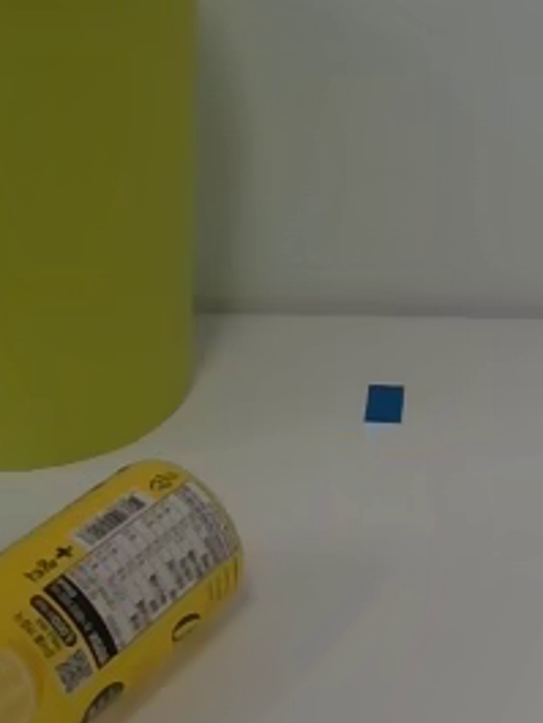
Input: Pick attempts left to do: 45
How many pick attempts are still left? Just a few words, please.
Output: 45 pick attempts
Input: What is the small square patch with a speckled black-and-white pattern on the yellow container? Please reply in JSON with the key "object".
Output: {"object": "QR code"}
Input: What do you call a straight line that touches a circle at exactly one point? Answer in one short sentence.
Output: It is called a tangent.
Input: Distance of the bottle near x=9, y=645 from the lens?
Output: 0.324 m
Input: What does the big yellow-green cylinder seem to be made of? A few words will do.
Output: Plastic, by the look of it
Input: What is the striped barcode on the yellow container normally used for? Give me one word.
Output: Scanning
